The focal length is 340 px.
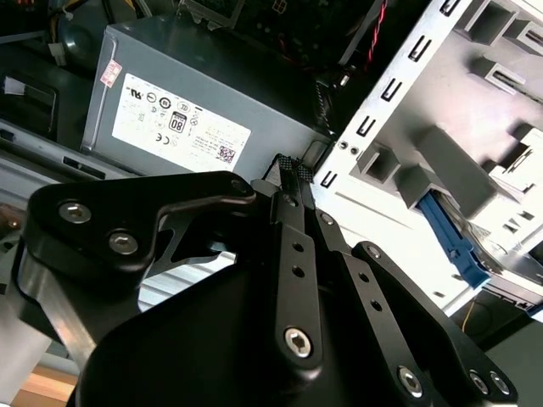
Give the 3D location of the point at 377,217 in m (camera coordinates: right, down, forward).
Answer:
(0.135, 0.020, 0.421)

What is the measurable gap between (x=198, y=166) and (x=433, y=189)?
25.8 centimetres

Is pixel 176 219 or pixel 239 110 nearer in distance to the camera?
pixel 176 219

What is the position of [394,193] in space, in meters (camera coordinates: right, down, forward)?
(0.147, -0.010, 0.398)

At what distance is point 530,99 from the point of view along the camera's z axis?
1.079ft

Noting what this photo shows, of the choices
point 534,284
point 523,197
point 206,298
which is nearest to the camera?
point 206,298

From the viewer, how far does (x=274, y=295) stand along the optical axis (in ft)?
0.236

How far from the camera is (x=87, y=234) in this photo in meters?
0.069

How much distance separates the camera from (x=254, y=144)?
207mm

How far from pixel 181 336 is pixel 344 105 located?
227 millimetres

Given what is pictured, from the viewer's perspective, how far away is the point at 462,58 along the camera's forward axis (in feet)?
1.027

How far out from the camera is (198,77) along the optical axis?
187mm

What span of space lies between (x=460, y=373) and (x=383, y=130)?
0.310 m

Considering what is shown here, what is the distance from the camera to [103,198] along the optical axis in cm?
8.0

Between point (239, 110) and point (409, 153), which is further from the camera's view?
point (409, 153)

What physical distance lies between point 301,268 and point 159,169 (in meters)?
0.161

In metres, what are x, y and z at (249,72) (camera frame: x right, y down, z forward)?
(-0.014, -0.091, 0.234)

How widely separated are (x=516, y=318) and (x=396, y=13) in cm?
206.8

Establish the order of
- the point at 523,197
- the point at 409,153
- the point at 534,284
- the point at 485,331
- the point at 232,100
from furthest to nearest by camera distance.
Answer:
the point at 485,331 > the point at 523,197 > the point at 409,153 > the point at 534,284 > the point at 232,100

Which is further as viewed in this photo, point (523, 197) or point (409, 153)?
point (523, 197)

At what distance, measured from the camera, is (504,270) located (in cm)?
26.5

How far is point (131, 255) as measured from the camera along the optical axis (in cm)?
7.0

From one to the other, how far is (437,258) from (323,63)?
0.308 m
